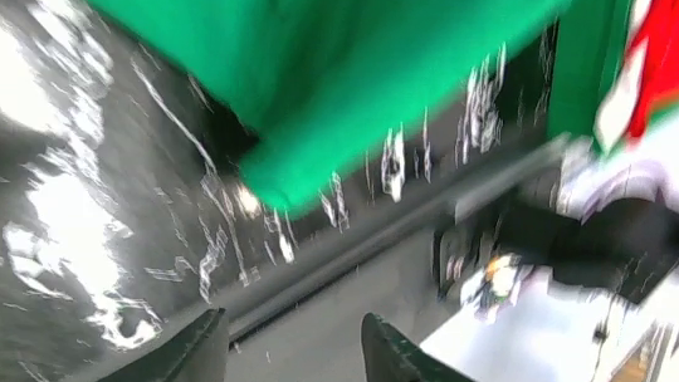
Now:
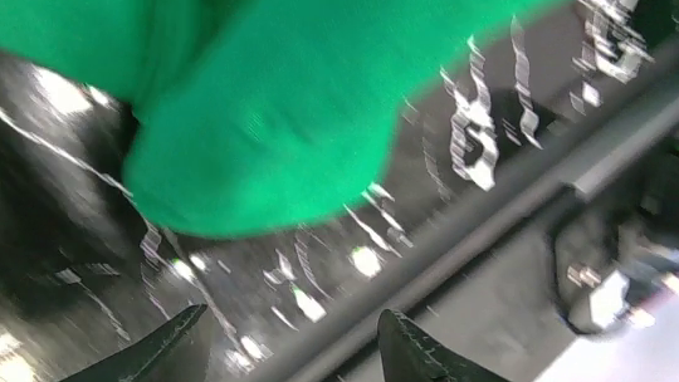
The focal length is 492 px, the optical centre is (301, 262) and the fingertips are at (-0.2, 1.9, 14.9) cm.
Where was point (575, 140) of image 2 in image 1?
[453, 180]
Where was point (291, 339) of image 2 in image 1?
[272, 271]
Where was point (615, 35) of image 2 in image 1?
[482, 116]
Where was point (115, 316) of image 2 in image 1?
[177, 224]
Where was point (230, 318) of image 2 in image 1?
[240, 244]
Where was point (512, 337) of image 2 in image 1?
[408, 303]
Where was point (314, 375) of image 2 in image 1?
[282, 302]
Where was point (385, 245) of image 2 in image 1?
[334, 222]
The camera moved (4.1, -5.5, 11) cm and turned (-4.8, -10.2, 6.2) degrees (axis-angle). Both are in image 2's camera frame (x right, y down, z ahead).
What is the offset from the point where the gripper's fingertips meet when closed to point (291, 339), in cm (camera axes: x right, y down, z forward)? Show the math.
In image 1: (272, 271)
Lens distortion: small
Corrected for the turn = (272, 271) rotated by (4.8, 10.2, -6.2) degrees = (359, 228)
Shift in y = 228 - 339 = -111 px
Pixels from centre = 228 - 262 = -34 px
Depth = (focal length * move down - pixels from centre * move ahead) / shift = (492 * (-5.5) - (-34) * 11) / (-111) = (-2706 - (-374)) / (-111) = -2332 / (-111) = 21.0 cm
Right of the camera = (x - centre x) * depth / focal length = (291 - 301) * 21.0 / 492 = -0.4 cm
Down from the camera = (y - centre y) * depth / focal length = (339 - 262) * 21.0 / 492 = 3.3 cm
Offset = (right, down, depth) - fingertips = (-0.4, 3.3, 21.0) - (-0.2, 1.9, 14.9) = (-0.2, 1.4, 6.1) cm
Would closing now pinch that exact spot? no
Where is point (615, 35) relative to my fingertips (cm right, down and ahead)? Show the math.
In image 1: (482, 116)
Lens distortion: small
Corrected for the turn = (482, 116) rotated by (4.8, 10.2, -6.2) degrees = (576, 29)
Shift in x = 576 - 615 = -39 px
Pixels from centre = 576 - 301 = 275 px
Depth = (focal length * move right - pixels from centre * move ahead) / shift = (492 * 4.1 - 275 * 11) / (-39) = (2017.2 - 3025) / (-39) = -1007.8 / (-39) = 25.8 cm
Right of the camera ~ 16.7 cm
Down from the camera ~ -12.1 cm
Offset = (right, down, depth) - fingertips = (16.7, -12.1, 25.8) - (-0.2, 1.9, 14.9) = (16.9, -14.0, 10.9) cm
Would closing now pinch that exact spot? no
